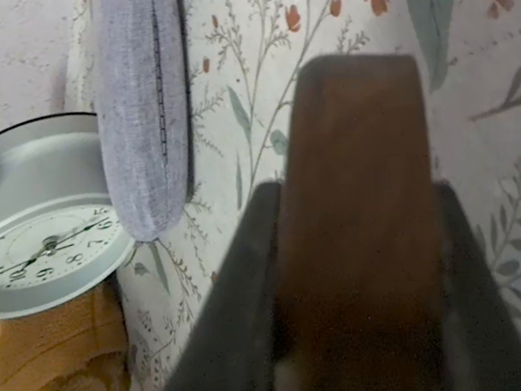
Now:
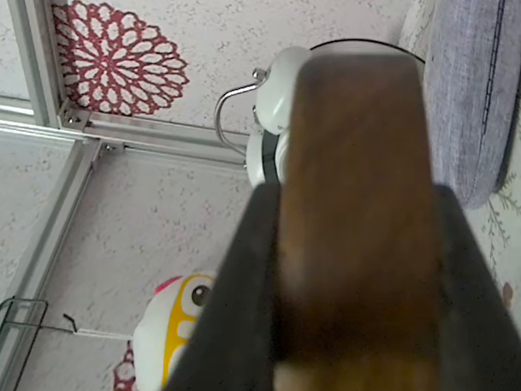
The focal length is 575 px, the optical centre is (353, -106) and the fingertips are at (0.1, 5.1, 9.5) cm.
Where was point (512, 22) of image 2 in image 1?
[170, 59]
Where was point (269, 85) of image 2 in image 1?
out of view
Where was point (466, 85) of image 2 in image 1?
[141, 130]
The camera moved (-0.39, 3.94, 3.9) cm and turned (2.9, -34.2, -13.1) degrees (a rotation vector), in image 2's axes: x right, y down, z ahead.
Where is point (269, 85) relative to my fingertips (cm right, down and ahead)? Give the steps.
Match in image 1: out of view, so can't triangulate
Depth by eye ≈ 34.0 cm
Right of the camera ≈ -5.0 cm
Down from the camera ≈ 10.6 cm
From the fingertips = (right, down, depth) - fingertips = (-5.0, 10.6, 34.0) - (0.1, 5.1, 9.5) = (-5.1, 5.5, 24.5) cm
Between the fingers? no
